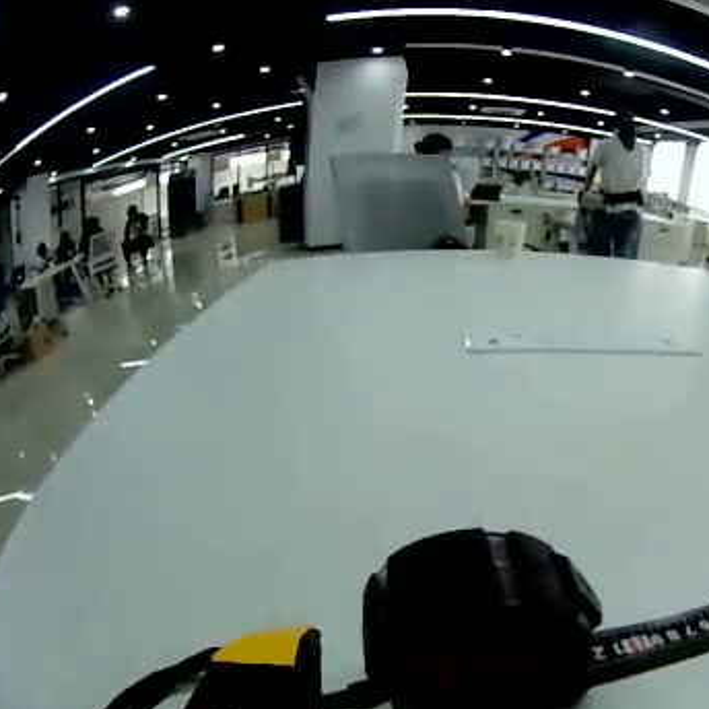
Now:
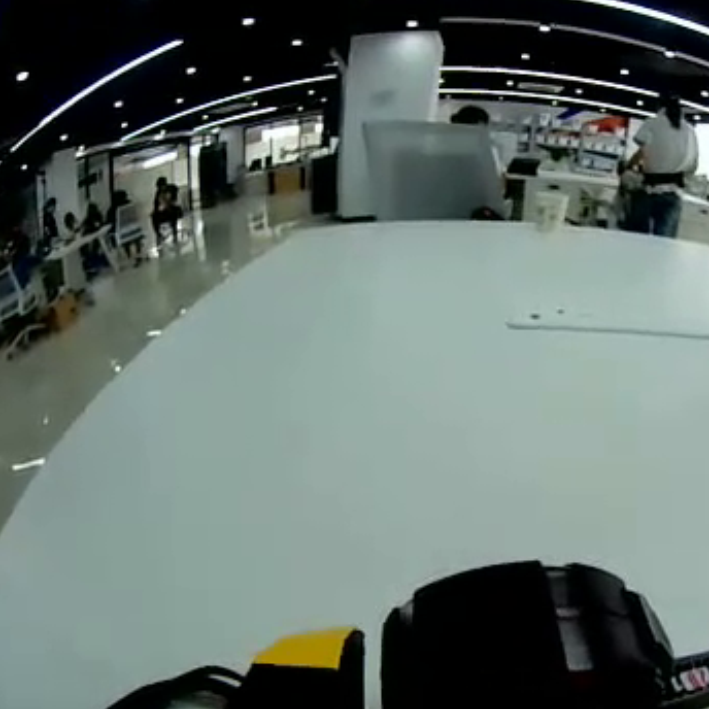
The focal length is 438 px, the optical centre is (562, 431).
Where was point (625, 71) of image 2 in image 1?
[585, 91]
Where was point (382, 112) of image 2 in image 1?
[348, 140]
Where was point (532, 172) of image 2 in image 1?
[495, 197]
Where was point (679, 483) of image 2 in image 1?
[623, 482]
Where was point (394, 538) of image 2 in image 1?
[372, 537]
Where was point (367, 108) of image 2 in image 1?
[333, 135]
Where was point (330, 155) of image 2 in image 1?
[297, 183]
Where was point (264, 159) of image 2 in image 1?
[232, 187]
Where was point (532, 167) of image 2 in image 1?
[495, 192]
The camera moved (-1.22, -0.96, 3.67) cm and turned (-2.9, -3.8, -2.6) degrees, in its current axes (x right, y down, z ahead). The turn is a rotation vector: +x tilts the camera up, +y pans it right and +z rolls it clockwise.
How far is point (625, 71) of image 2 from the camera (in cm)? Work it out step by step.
In image 1: (585, 91)
Lens distortion: too large to triangulate
Depth ≈ 461.8 cm
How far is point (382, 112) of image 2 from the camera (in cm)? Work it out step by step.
In image 1: (348, 140)
Lens distortion: too large to triangulate
Depth ≈ 338.3 cm
